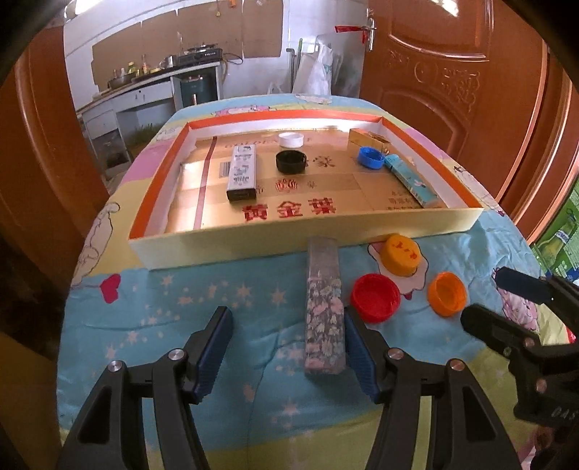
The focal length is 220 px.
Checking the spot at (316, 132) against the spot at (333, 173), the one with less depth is the spot at (333, 173).
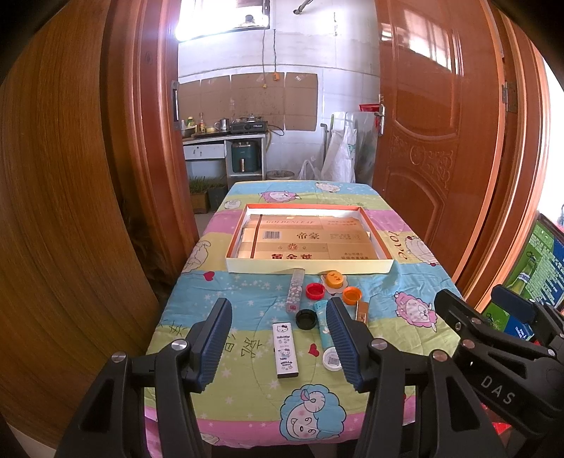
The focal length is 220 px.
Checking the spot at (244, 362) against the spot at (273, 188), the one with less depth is the spot at (244, 362).
